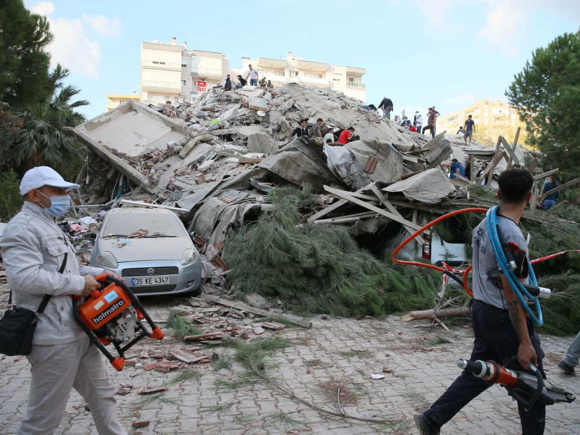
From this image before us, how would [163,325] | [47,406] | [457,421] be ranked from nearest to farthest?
[47,406] → [457,421] → [163,325]

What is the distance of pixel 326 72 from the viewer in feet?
244

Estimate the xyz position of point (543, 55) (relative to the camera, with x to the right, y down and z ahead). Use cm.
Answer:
(1167, -744, 1901)

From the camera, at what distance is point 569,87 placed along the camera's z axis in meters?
17.5

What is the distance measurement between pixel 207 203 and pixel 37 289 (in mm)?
7570

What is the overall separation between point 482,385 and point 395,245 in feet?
15.7

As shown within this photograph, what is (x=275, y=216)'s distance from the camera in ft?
23.3

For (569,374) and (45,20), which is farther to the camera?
(45,20)

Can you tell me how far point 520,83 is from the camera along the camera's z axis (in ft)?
66.5

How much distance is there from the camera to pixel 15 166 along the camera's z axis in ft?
70.0

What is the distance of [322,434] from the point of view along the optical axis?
3.08m

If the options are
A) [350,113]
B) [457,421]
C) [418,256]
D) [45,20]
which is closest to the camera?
[457,421]

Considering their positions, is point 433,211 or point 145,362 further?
point 433,211

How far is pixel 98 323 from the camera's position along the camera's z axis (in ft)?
7.68

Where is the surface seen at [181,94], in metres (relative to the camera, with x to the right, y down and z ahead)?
(-16.89, -19.13, 64.58)

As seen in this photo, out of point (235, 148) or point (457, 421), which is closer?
point (457, 421)

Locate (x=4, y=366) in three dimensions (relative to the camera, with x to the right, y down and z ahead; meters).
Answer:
(-2.93, 1.53, 4.30)

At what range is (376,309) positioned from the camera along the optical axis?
6165 millimetres

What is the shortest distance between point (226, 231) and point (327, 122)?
33.5 feet

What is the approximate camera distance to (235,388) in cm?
381

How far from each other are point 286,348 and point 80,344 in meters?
2.84

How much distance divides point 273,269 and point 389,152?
420cm

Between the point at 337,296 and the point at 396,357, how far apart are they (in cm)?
174
